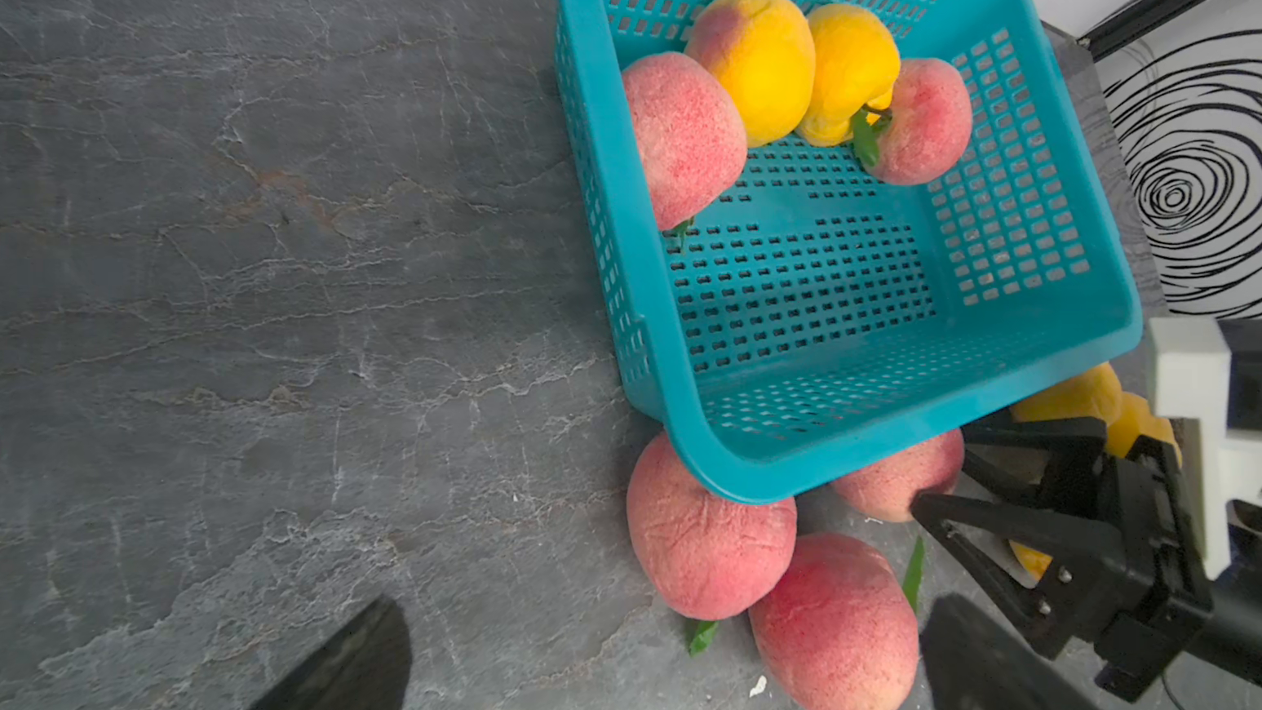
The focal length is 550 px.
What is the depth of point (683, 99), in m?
0.23
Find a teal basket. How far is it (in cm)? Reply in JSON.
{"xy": [852, 312], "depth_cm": 36.6}
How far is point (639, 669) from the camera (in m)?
0.25
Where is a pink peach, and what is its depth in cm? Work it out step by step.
Location: (715, 547)
Edge pixels: (626, 499), (779, 578)
Span in pixels = sqrt((779 - 626)^2 + (578 - 499)^2) = 172 px
True span: about 6.9 cm
Depth = focal length * true span / span in pixels = 550 * 6.9 / 172 = 22.1 cm
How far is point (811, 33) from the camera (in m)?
0.30
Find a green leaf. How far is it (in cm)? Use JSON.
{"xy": [694, 639], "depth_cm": 25.9}
